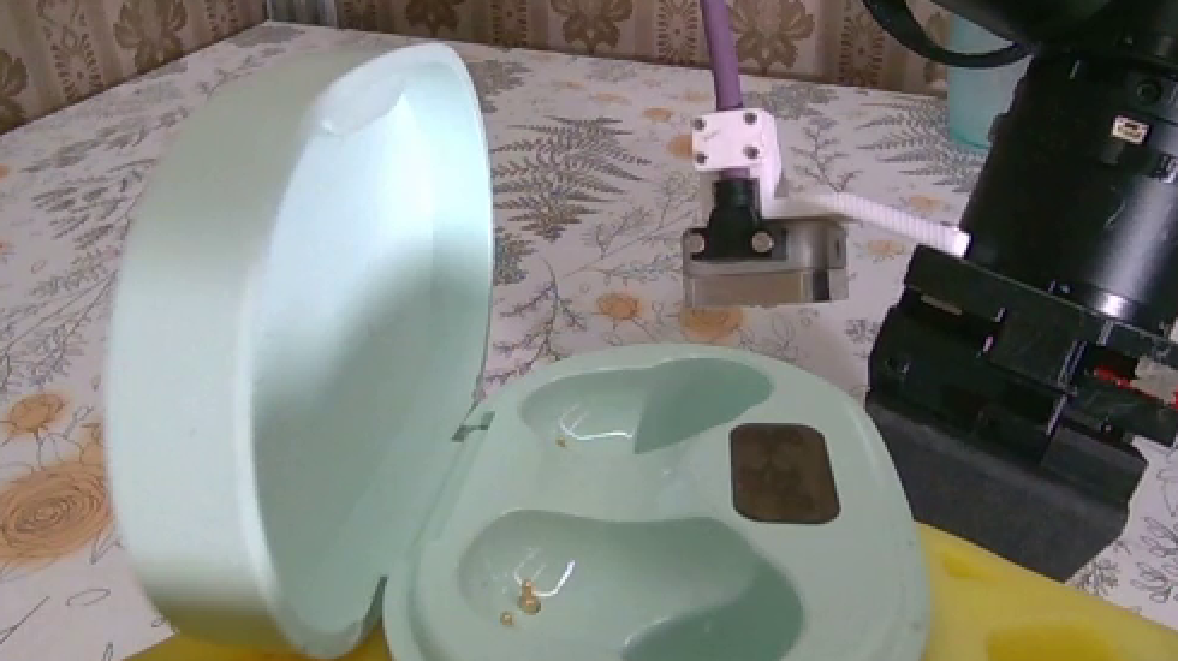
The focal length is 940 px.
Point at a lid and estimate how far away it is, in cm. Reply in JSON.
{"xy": [301, 306], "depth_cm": 7.6}
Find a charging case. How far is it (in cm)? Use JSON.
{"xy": [638, 570], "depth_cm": 7.1}
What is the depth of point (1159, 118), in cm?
21.0
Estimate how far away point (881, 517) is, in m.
0.072
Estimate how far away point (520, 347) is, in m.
0.374
